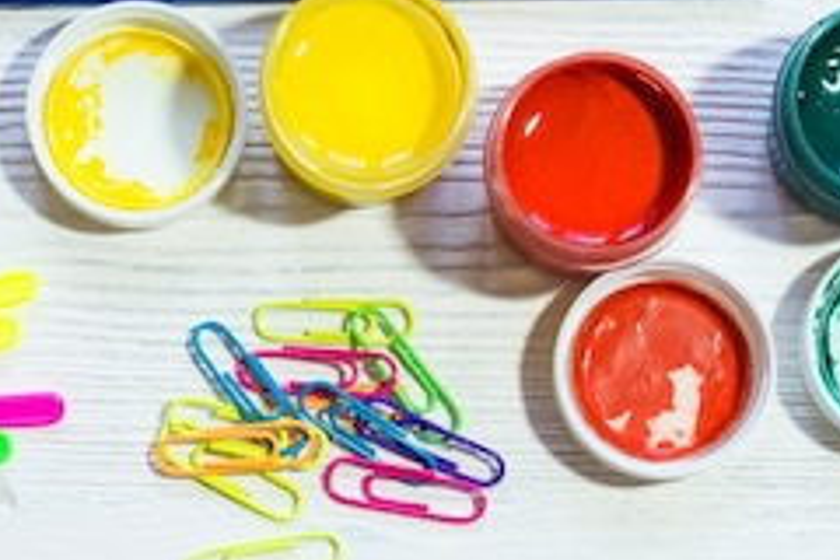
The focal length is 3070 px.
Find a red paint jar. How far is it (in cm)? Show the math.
Position in the image: (593, 162)
Opposite edges: (512, 243), (670, 78)
Size in the image = sqrt((670 - 512)^2 + (243 - 78)^2) = 228 px
Actual size: about 4.0 cm
Distance = focal length * actual size / size in the image = 3070 * 4.0 / 228 = 53.9 cm
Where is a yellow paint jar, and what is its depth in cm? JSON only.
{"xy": [369, 89], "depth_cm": 53.4}
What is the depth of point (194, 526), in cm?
53.8
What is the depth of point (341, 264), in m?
0.544
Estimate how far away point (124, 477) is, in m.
0.539
